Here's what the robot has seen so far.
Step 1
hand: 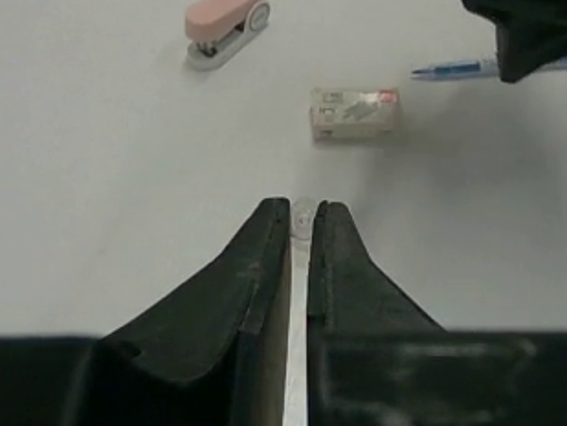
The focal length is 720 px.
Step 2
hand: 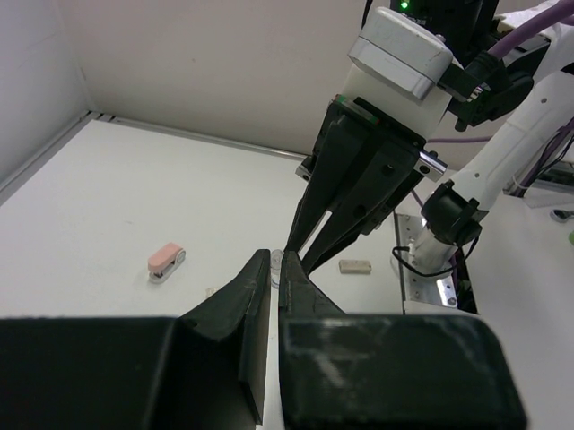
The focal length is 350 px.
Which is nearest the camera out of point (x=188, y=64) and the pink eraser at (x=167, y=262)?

the pink eraser at (x=167, y=262)

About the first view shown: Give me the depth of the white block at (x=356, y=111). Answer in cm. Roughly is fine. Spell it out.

forty-four centimetres

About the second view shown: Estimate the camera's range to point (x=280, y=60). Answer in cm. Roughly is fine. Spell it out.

seventy-four centimetres

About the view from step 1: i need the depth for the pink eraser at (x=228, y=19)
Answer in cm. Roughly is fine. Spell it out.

forty-six centimetres

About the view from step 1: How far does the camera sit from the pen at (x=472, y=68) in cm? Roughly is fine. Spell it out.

forty-seven centimetres

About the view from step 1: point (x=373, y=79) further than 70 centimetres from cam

nope

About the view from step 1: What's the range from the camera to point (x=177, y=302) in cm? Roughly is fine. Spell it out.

nine centimetres

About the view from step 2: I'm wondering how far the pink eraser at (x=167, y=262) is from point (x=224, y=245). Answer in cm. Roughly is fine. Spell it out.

eleven centimetres

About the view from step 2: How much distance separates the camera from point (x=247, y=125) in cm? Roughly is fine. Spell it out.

eighty-six centimetres

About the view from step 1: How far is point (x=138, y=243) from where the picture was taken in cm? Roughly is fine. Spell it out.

forty-one centimetres

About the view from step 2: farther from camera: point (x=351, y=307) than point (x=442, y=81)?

yep

